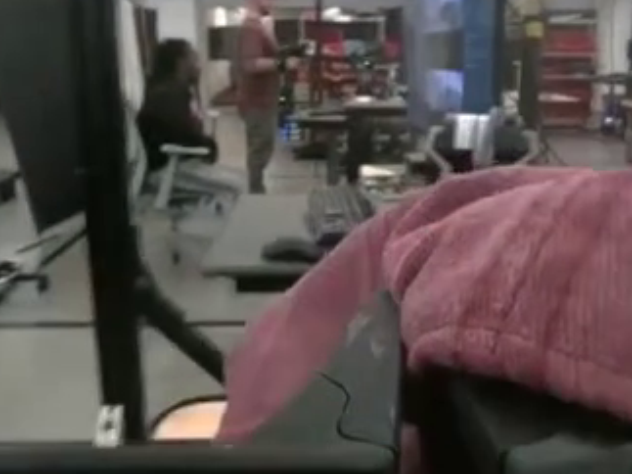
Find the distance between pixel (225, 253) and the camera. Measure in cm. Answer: The camera is 124.7 cm from pixel (225, 253).
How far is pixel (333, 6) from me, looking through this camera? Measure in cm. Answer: Pixel (333, 6) sits about 454.6 cm away.
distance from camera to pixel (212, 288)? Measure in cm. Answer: I'd estimate 349.8 cm.
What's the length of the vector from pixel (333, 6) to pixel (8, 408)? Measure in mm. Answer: Roughly 3388 mm in a straight line.
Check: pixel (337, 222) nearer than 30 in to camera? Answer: No.
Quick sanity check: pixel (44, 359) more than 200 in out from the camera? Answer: No.
